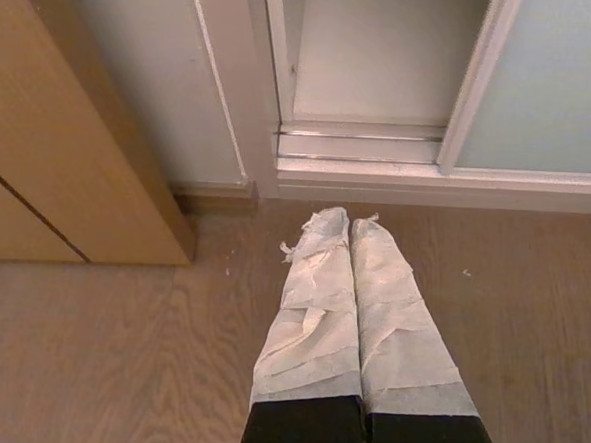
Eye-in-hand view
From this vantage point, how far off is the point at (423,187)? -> 79 cm
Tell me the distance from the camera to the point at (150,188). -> 58 cm
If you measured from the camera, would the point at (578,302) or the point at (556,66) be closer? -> The point at (556,66)
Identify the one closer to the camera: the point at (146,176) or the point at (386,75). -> The point at (146,176)
